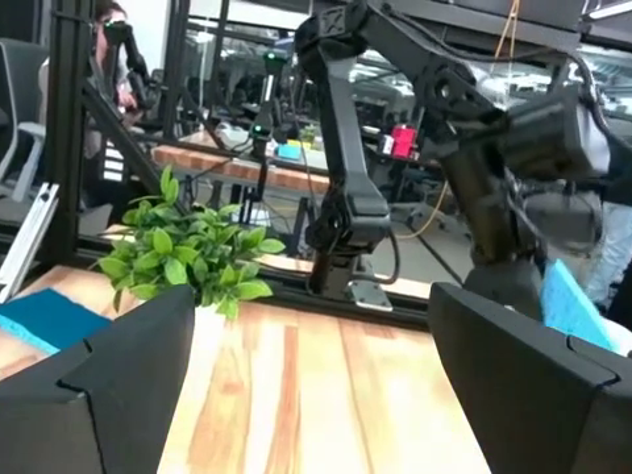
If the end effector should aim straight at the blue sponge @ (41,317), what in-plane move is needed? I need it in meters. Left: 0.246 metres and down: 0.169 metres.
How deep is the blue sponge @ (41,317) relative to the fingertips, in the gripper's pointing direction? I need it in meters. 0.264 metres.
